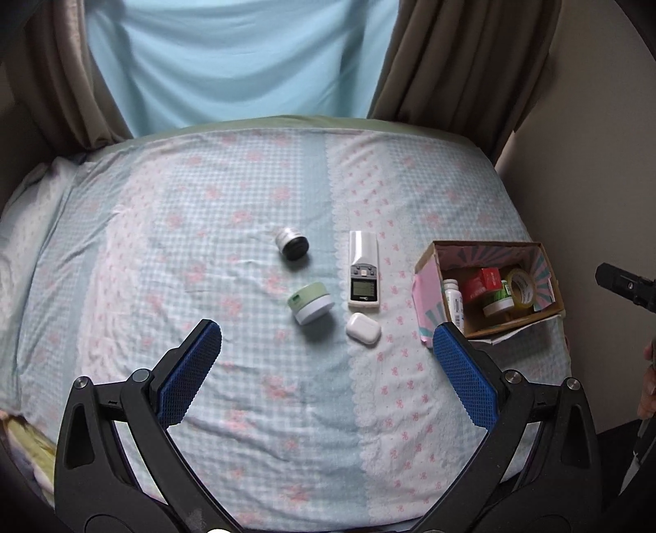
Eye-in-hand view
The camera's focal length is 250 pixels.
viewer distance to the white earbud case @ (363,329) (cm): 43.4
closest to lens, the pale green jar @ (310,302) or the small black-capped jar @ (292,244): pale green jar
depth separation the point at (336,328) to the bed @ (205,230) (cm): 7.7
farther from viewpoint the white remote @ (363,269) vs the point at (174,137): point at (174,137)
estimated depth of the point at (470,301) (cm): 44.3
